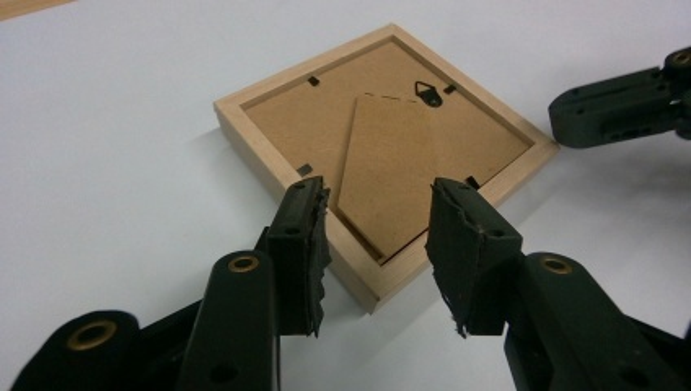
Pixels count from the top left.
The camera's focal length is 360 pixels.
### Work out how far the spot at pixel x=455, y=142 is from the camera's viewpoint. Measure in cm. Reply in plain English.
Around 17.1 centimetres.

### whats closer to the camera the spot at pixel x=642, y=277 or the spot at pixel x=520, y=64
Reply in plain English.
The spot at pixel x=642, y=277 sits closer.

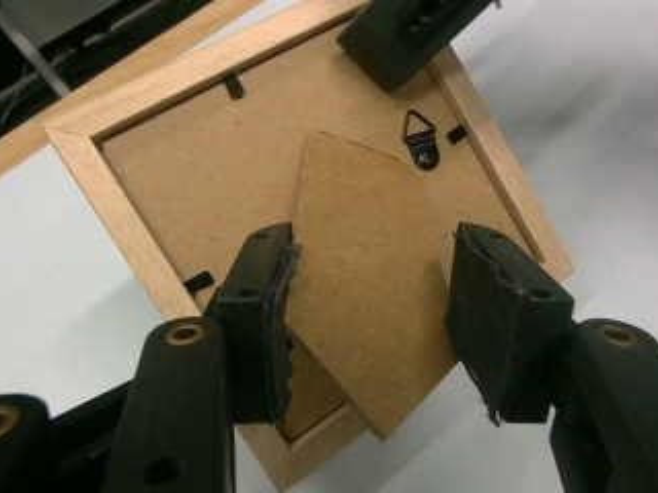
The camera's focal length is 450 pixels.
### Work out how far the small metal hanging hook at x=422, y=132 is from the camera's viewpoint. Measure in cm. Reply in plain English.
Around 14.1 centimetres.

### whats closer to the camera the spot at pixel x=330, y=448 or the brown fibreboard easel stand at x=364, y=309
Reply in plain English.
The brown fibreboard easel stand at x=364, y=309 sits closer.

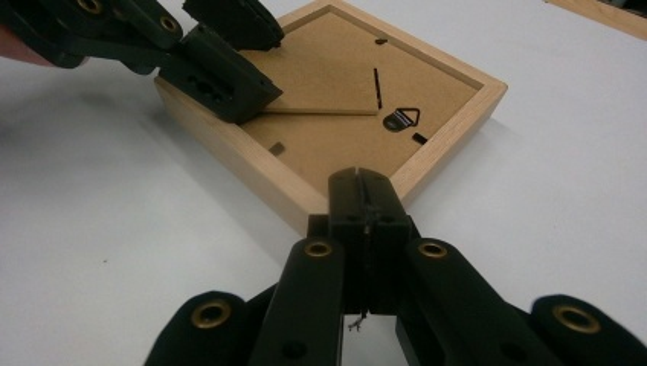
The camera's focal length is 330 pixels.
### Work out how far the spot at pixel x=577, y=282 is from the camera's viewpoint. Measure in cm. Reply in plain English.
Around 13.5 centimetres.

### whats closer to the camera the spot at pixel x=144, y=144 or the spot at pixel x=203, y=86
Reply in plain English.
The spot at pixel x=203, y=86 sits closer.

